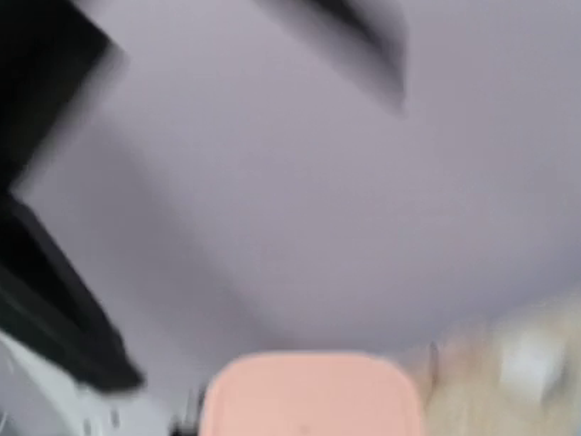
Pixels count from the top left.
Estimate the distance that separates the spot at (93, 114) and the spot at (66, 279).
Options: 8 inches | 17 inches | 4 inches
17 inches
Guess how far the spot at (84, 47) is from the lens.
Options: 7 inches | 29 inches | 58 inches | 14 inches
7 inches
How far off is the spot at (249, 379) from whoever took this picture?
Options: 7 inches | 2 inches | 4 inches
4 inches
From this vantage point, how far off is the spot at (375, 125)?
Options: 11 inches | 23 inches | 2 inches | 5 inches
23 inches
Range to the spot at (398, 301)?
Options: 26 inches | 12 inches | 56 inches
26 inches
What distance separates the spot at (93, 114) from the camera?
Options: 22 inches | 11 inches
22 inches
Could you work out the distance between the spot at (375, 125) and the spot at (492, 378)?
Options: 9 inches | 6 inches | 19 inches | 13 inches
9 inches
